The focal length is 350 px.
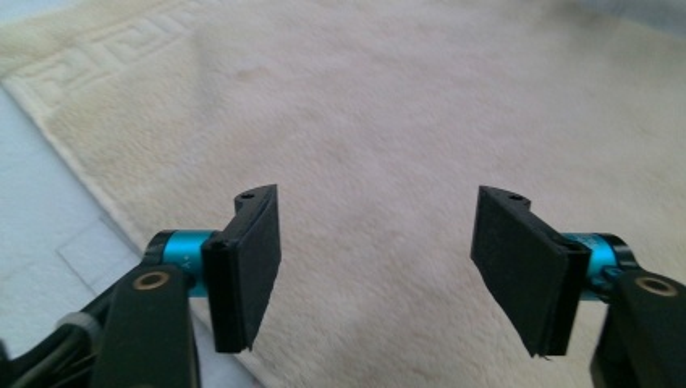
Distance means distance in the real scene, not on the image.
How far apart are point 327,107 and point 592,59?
20.1 centimetres

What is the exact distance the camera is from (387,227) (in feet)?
0.51

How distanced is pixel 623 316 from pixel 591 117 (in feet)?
0.64

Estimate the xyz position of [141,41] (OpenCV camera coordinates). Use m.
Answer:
(-0.128, -0.098, 0.223)

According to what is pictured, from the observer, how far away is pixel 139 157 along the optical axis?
0.17 metres

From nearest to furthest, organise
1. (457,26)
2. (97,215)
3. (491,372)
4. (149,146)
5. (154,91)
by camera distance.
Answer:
1. (491,372)
2. (97,215)
3. (149,146)
4. (154,91)
5. (457,26)

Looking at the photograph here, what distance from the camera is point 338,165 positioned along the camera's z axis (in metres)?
0.17

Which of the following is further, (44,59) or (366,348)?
(44,59)

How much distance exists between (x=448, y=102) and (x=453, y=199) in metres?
0.07

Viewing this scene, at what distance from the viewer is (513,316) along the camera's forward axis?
82 mm

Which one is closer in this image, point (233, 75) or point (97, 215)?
point (97, 215)

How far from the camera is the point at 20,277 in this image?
133mm

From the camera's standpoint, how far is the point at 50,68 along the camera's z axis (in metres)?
0.20

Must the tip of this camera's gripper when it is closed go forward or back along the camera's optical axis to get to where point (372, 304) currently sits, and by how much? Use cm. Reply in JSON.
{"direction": "forward", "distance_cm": 2.2}

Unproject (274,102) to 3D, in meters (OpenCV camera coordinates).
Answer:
(-0.038, -0.051, 0.198)

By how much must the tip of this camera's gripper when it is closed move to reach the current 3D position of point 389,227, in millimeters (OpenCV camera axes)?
(10, 8, 43)

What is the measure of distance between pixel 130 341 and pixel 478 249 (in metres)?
0.09

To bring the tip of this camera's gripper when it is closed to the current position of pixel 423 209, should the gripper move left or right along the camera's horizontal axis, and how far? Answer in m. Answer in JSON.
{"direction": "right", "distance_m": 0.027}

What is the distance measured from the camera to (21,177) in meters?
0.16

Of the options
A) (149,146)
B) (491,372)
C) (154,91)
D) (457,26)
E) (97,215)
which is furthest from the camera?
(457,26)

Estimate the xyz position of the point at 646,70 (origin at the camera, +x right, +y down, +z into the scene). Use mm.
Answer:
(215, -87, 245)

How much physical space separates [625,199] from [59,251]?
0.851 feet

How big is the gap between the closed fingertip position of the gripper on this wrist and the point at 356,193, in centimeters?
5.3

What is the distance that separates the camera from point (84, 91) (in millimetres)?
194

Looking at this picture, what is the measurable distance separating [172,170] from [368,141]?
9.8 cm

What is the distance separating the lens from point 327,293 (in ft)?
0.45
